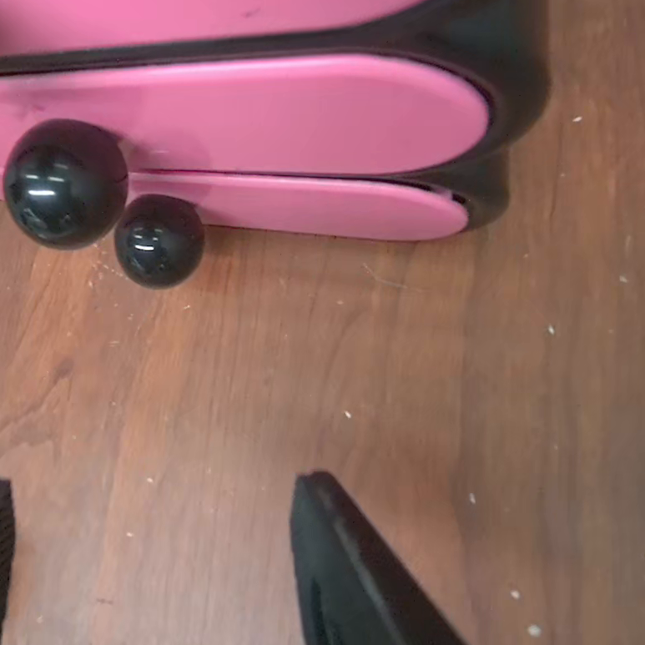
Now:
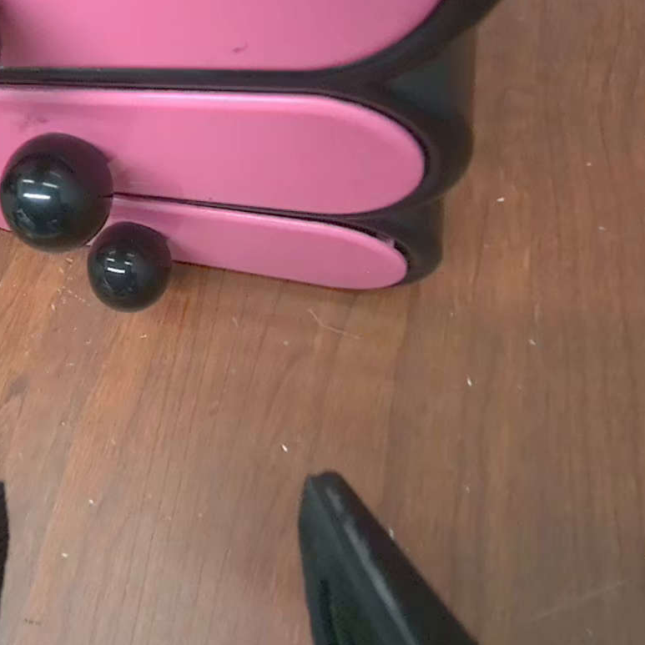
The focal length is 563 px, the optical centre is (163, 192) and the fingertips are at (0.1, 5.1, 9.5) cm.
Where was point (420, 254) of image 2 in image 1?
[484, 203]
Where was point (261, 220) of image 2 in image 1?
[299, 184]
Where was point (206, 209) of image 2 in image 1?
[236, 177]
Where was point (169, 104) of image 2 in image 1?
[180, 79]
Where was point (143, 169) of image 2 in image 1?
[160, 145]
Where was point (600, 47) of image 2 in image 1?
out of view
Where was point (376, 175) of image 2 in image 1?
[430, 132]
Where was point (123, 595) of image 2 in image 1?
[193, 571]
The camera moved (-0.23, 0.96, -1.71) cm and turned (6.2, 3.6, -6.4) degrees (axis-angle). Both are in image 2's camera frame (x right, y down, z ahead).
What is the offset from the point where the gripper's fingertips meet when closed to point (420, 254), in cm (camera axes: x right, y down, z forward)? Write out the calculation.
Same point in image 1: (484, 203)
Lens distortion: small
With the camera's turn undone = (484, 203) rotated by (-6.2, -3.6, 6.4) degrees = (436, 296)
Shift in y = 296 - 254 = 42 px
Pixels from centre = 296 - 192 = 104 px
Depth = (focal length * move down - pixels from centre * move ahead) / shift = (563 * 0.96 - 104 * (-1.71)) / 42 = (540.48 - (-177.84)) / 42 = 718.32 / 42 = 17.1 cm
Right of the camera = (x - centre x) * depth / focal length = (420 - 163) * 17.1 / 563 = 7.8 cm
Down from the camera = (y - centre y) * depth / focal length = (254 - 192) * 17.1 / 563 = 1.9 cm
Offset = (right, down, depth) - fingertips = (7.8, 1.9, 17.1) - (0.1, 5.1, 9.5) = (7.7, -3.2, 7.6) cm
Between the fingers? no
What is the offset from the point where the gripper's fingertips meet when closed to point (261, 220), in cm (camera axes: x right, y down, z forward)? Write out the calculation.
Same point in image 1: (299, 184)
Lens distortion: small
With the camera's turn undone = (299, 184) rotated by (-6.2, -3.6, 6.4) degrees = (259, 258)
Shift in y = 258 - 220 = 38 px
Pixels from centre = 258 - 192 = 66 px
Depth = (focal length * move down - pixels from centre * move ahead) / shift = (563 * 0.96 - 66 * (-1.71)) / 38 = (540.48 - (-112.86)) / 38 = 653.34 / 38 = 17.2 cm
Right of the camera = (x - centre x) * depth / focal length = (261 - 163) * 17.2 / 563 = 3.0 cm
Down from the camera = (y - centre y) * depth / focal length = (220 - 192) * 17.2 / 563 = 0.9 cm
Offset = (right, down, depth) - fingertips = (3.0, 0.9, 17.2) - (0.1, 5.1, 9.5) = (2.9, -4.2, 7.7) cm
Between the fingers? no
